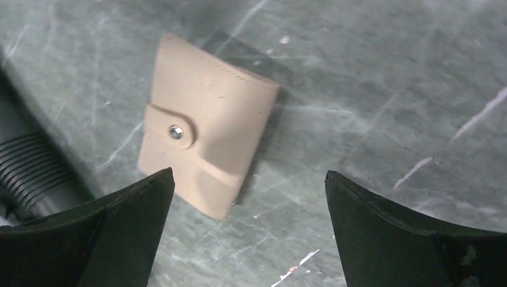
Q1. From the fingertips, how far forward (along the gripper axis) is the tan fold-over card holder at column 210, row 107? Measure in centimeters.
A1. Around 3.1 cm

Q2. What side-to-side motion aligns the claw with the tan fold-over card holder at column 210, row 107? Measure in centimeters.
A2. 2.2 cm left

